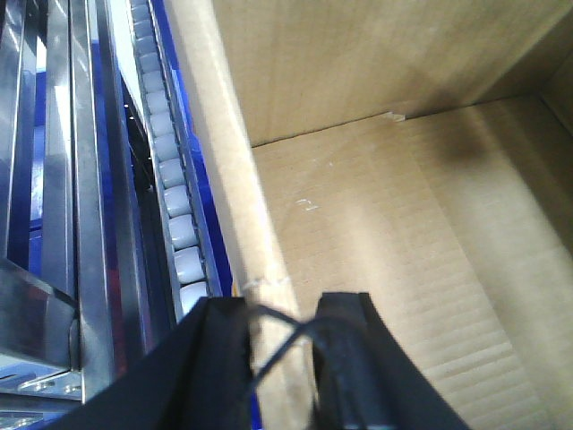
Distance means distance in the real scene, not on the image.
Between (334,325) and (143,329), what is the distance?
1.023ft

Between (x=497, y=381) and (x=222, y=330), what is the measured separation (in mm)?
265

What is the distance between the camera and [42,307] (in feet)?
0.98

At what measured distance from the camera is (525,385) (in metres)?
0.29

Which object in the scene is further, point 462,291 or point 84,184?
point 84,184

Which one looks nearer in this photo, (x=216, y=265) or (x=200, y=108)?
(x=200, y=108)

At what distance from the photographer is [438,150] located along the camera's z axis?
36.5 centimetres

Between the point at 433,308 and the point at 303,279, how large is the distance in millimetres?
92

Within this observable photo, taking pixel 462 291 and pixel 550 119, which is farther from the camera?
pixel 550 119

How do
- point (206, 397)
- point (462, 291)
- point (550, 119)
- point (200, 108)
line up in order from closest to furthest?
point (206, 397)
point (200, 108)
point (462, 291)
point (550, 119)

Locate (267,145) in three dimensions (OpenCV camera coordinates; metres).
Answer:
(-0.007, -0.040, 0.358)

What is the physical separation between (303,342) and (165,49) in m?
0.53

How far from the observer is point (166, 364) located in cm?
8.1

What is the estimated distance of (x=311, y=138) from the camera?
0.36m

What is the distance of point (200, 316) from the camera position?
10.1 centimetres

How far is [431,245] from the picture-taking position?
1.064 ft

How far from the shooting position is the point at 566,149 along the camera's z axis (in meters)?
0.36

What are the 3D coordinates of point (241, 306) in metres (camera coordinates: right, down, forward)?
(-0.008, 0.026, 0.104)

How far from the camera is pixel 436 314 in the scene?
0.996 feet

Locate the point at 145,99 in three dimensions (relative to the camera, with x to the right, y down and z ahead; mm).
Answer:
(-155, -114, 530)

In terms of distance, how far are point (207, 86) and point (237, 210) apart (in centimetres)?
4.0

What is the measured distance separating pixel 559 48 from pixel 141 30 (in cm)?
47.4

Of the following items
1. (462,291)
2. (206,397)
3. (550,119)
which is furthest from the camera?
(550,119)
